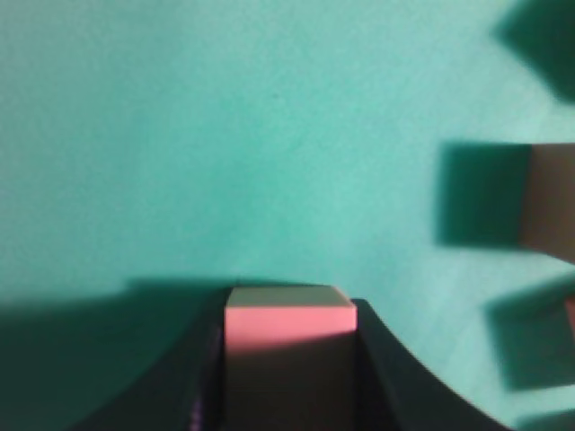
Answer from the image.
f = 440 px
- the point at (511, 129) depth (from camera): 12.8 cm
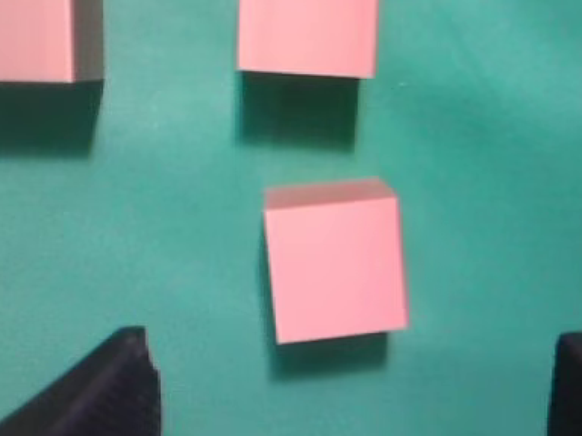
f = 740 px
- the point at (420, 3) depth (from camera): 18.3 cm
